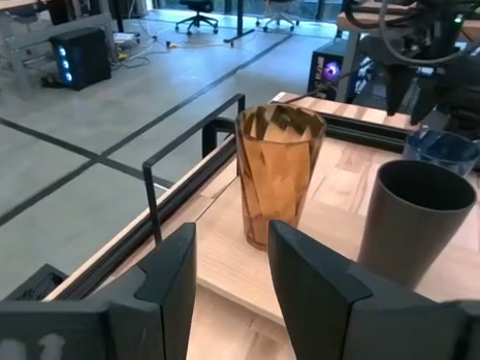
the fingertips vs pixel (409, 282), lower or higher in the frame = higher
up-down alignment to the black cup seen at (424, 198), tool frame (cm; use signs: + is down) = 7.1
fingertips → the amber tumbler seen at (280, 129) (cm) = 29.2
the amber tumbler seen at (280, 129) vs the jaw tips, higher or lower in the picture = higher
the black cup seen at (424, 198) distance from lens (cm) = 31.6
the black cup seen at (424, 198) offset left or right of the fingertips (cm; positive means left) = -20.4
